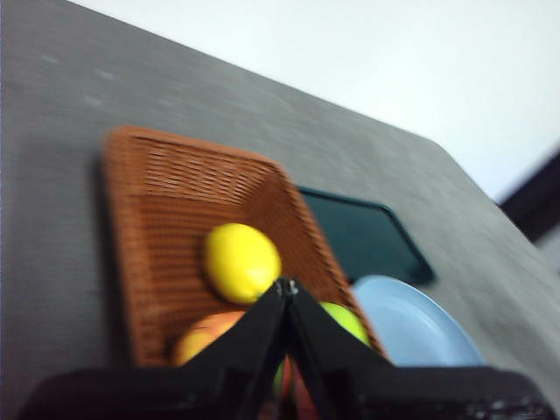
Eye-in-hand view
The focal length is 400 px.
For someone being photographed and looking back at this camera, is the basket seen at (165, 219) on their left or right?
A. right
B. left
A
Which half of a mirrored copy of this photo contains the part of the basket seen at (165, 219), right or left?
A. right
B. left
A
